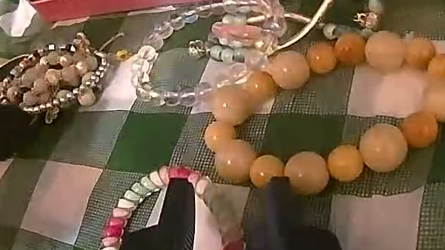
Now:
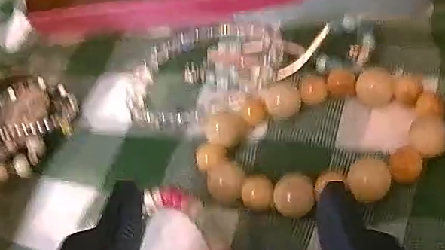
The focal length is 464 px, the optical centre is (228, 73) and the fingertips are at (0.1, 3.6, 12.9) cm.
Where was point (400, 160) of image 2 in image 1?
[415, 125]
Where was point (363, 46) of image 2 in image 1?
[370, 11]
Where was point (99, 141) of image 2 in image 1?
[103, 121]
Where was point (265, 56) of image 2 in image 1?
[269, 27]
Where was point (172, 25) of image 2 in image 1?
[175, 0]
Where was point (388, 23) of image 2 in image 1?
out of view
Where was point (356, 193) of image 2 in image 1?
[370, 162]
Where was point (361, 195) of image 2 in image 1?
[374, 164]
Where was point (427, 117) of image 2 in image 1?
[441, 80]
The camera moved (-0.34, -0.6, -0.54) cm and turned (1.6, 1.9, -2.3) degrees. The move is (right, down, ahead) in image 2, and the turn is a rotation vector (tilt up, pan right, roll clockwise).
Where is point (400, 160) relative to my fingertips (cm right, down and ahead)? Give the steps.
In image 1: (415, 125)
Lens distortion: too large to triangulate
Depth ≈ 12.6 cm
Right of the camera ≈ 5.0 cm
Down from the camera ≈ 2.5 cm
Offset = (right, down, depth) − fingertips = (5.0, 2.5, 12.6) − (0.1, 3.6, 12.9) = (4.9, -1.1, -0.3) cm
Would closing now pinch that exact spot? maybe
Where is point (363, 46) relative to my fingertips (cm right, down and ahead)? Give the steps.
In image 1: (370, 11)
Lens distortion: too large to triangulate
Depth ≈ 15.9 cm
Right of the camera ≈ 4.8 cm
Down from the camera ≈ -1.0 cm
Offset = (right, down, depth) − fingertips = (4.8, -1.0, 15.9) − (0.1, 3.6, 12.9) = (4.7, -4.6, 3.0) cm
Would closing now pinch that exact spot? no
